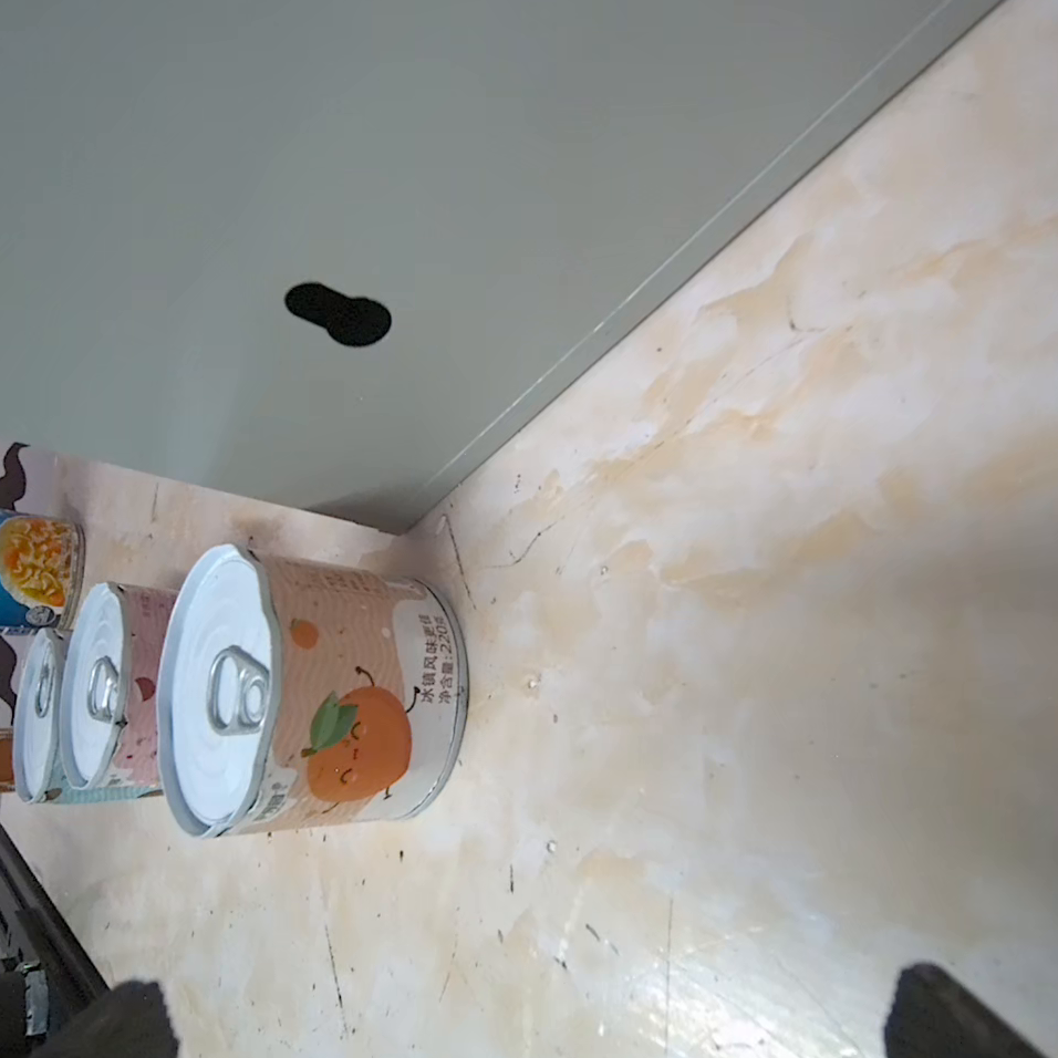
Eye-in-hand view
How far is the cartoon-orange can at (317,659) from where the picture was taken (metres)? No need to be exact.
0.19 metres.
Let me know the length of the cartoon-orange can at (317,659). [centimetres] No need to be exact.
10 centimetres.
